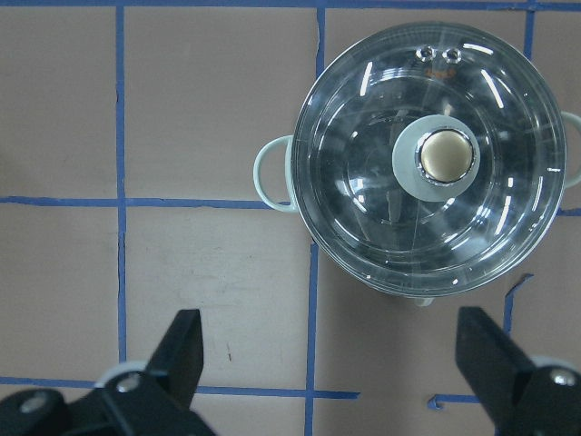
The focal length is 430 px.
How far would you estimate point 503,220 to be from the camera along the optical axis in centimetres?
40.4

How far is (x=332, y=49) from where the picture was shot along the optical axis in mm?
493

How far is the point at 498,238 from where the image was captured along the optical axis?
15.42 inches

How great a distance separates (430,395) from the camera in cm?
52.1

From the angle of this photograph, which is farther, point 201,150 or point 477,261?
point 201,150

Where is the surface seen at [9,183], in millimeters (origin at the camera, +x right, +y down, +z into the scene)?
(-353, -41, 517)

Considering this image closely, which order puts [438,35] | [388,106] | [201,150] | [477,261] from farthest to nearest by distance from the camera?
[201,150] > [388,106] > [477,261] > [438,35]

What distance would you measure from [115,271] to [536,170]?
0.473 metres

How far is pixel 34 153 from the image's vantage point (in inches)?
20.18

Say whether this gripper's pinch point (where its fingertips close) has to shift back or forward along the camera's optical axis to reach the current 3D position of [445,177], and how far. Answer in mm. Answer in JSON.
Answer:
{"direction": "forward", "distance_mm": 150}

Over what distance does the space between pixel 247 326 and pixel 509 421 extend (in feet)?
1.519

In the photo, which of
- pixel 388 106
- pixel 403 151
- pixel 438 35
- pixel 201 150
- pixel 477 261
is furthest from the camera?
pixel 201 150

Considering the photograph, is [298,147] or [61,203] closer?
[298,147]

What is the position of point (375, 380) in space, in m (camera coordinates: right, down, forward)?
(0.095, 0.201, 0.522)

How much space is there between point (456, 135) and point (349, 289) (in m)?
0.259

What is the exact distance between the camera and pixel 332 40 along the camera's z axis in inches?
19.35

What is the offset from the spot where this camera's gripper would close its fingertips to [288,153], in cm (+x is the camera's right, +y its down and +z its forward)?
(-2.0, -9.5, 22.4)

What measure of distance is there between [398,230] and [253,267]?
0.178 meters

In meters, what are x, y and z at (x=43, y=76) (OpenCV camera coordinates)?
(-0.305, -0.167, 0.505)

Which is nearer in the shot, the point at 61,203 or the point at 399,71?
the point at 399,71

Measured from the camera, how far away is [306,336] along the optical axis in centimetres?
52.0

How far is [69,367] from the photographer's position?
534mm

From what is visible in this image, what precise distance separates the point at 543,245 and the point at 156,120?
19.03 inches

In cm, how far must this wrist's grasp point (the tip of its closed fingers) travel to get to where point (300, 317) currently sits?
37.0

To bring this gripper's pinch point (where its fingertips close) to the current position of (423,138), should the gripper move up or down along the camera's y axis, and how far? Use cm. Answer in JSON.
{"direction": "up", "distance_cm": 9.6}

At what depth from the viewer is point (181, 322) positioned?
0.133 m

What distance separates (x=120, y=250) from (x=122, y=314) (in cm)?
8.1
